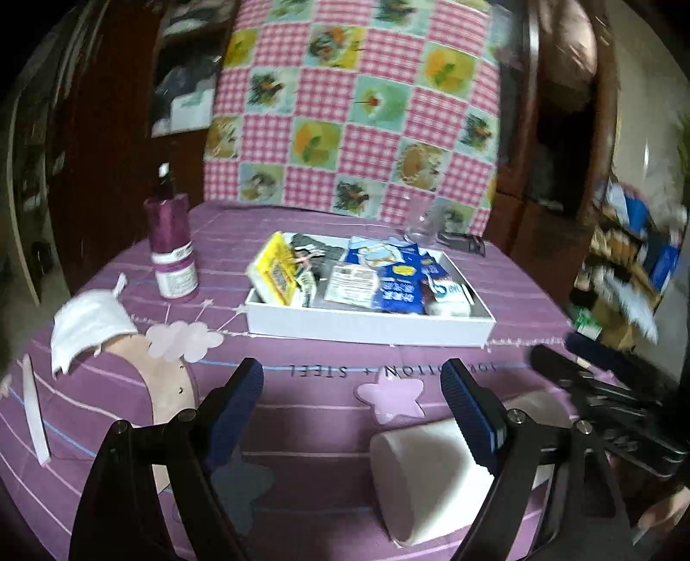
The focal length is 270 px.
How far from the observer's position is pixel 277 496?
5.04 inches

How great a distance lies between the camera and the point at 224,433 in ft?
0.224

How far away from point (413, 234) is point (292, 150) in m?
0.344

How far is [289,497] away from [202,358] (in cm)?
15.3

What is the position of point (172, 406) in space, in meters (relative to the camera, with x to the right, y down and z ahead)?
(-0.148, 0.097, 0.167)

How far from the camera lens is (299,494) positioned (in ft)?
0.435

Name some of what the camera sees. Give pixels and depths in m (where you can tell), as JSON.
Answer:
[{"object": "white cup", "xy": [431, 466], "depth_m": 0.108}, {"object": "white cloth", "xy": [86, 324]}, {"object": "glass", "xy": [420, 227]}, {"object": "white tray", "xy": [371, 322], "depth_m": 0.256}, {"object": "purple bottle", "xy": [170, 248], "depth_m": 0.248}, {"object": "white tissue pack", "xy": [448, 302], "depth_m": 0.289}]

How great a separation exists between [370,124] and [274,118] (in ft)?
0.730

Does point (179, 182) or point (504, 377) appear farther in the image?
point (179, 182)

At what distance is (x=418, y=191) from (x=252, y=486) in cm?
64.3

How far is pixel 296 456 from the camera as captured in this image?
0.517 ft

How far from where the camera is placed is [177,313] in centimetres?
26.6

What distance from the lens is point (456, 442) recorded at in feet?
0.396

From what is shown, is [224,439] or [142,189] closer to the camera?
[224,439]

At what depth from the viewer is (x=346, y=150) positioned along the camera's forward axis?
545 mm

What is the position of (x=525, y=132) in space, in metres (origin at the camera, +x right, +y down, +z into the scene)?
(0.474, -0.427, 0.510)

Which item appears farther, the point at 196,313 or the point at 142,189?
the point at 142,189

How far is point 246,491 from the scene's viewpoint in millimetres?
126
